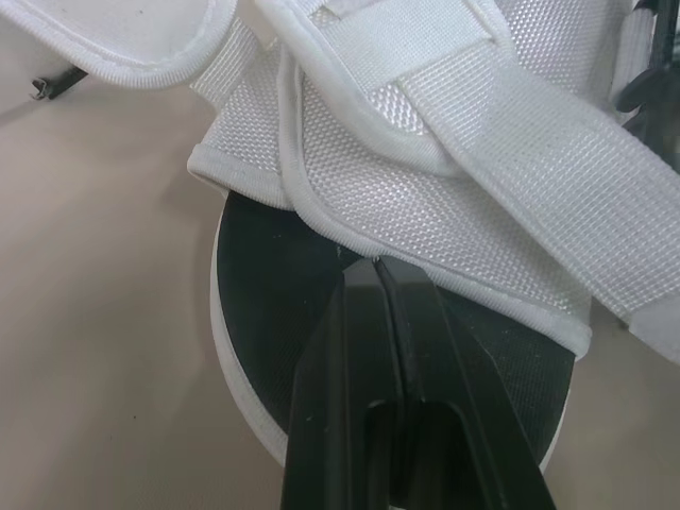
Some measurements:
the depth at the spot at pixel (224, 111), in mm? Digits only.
106

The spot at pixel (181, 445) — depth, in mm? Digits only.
91

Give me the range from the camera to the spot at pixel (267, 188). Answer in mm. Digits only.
106

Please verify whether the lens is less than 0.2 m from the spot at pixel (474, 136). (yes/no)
yes

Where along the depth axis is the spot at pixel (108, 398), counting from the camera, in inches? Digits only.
3.8

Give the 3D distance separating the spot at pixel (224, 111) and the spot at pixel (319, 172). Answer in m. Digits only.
0.031

